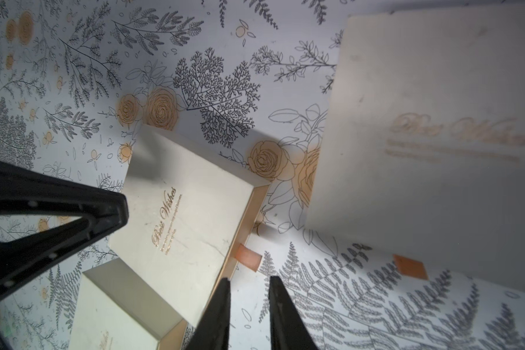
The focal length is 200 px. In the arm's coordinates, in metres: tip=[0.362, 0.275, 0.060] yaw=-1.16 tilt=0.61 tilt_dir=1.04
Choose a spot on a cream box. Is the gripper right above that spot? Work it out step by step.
Cream box: pixel (195, 198)
Spot straight below the gripper: (273, 255)
Error right in the picture ≈ -0.039 m
Error up in the picture ≈ 0.038 m
Picture right, in the arm's axes = (cos(yaw), sin(yaw)) = (cos(-1.16), sin(-1.16)) = (0.399, -0.917)
Picture up, in the arm's axes = (-sin(yaw), cos(yaw)) = (0.917, 0.399)
Move = error right × picture right + error up × picture up = -0.039 × (0.399, -0.917) + 0.038 × (0.917, 0.399) = (0.019, 0.051) m
Goal = tip + move = (0.362, 0.275) + (0.019, 0.051) = (0.381, 0.326) m
Length of the move = √(0.019² + 0.051²) = 0.054 m
Lined up (within 0.02 m)? 0.054 ≥ 0.02, so no
